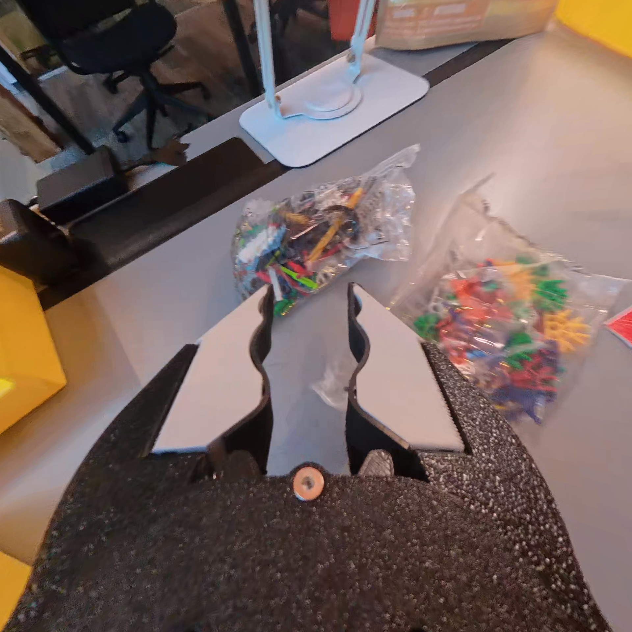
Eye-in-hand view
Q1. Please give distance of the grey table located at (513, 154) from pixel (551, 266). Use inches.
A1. 5.7 in

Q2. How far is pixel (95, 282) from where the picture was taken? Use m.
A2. 0.294 m

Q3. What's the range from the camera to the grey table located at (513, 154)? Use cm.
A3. 28.0 cm

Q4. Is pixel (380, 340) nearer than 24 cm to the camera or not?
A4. Yes

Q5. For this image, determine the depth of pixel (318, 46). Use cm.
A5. 187.4 cm

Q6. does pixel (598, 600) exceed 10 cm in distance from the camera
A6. Yes

